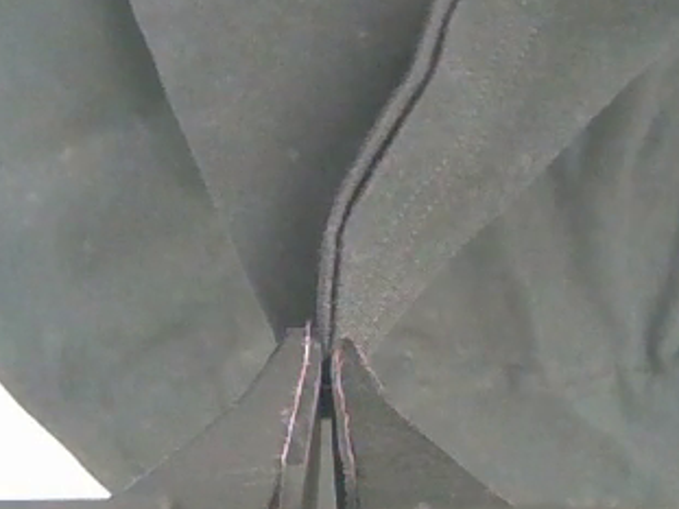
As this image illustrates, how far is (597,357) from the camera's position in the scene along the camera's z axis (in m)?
0.33

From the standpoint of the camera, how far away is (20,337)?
0.24 metres

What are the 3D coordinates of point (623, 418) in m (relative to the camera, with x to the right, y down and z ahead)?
(0.116, 0.067, 0.351)

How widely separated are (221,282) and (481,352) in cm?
10.4

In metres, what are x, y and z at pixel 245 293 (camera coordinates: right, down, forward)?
(-0.028, 0.012, 0.260)

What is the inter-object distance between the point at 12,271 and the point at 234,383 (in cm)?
7.7

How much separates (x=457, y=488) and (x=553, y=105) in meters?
0.11

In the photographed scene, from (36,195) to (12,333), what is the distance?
0.04 m

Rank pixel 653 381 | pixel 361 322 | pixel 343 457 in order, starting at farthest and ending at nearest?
pixel 653 381 → pixel 361 322 → pixel 343 457

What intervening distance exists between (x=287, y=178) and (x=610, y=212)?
0.12 metres

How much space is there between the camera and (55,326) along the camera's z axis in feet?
0.80

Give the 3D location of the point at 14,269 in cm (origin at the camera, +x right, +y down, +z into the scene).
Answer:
(-8.9, 0.4, 23.2)

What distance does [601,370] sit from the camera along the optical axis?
33.5cm

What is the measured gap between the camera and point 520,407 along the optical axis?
0.33m

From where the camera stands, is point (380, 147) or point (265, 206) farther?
point (265, 206)

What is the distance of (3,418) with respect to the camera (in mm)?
249

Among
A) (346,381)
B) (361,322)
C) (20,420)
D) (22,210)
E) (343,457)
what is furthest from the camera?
(20,420)

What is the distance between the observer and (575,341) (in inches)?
12.70

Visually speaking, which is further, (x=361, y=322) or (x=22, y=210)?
(x=22, y=210)

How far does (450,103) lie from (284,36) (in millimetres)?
80

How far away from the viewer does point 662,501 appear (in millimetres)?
385

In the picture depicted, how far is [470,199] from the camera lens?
0.546 ft

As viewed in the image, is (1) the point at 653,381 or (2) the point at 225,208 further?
(1) the point at 653,381
